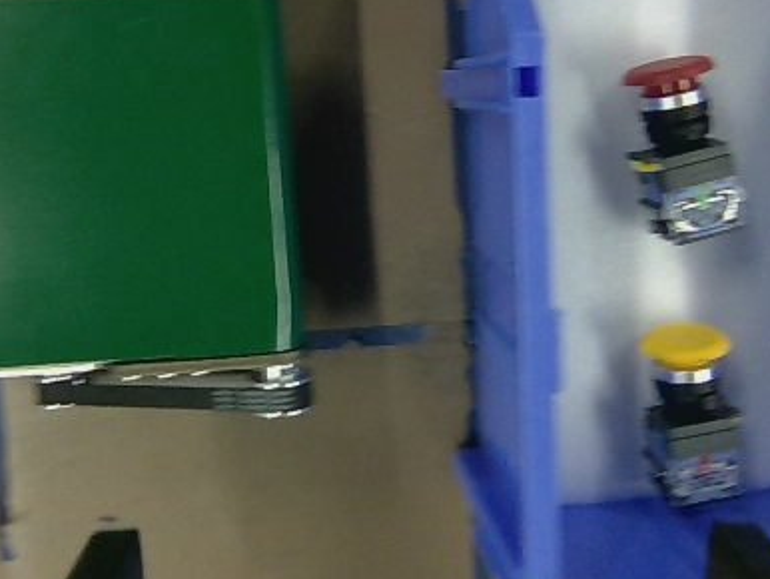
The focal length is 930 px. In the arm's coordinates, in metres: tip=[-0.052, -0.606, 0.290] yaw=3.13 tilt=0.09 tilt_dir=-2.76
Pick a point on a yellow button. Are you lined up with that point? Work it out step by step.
Yellow button: at (677, 344)
Going straight down, the gripper lands at: (326, 286)
Gap right in the image ≈ 0.156 m
Gap up in the image ≈ -0.025 m
Image right, in the arm's axes = (cos(yaw), sin(yaw)) = (cos(3.13), sin(3.13)) = (-1.000, 0.012)
Image up, in the arm's axes = (-sin(yaw), cos(yaw)) = (-0.012, -1.000)
Move = gap right × image right + gap up × image up = 0.156 × (-1.000, 0.012) + (-0.025) × (-0.012, -1.000) = (-0.156, 0.027) m
Goal = tip + move = (-0.052, -0.606) + (-0.156, 0.027) = (-0.208, -0.579) m
Length of the move = √((-0.156)² + 0.027²) = 0.158 m
Lined up (within 0.02 m)? 0.158 ≥ 0.02, so no
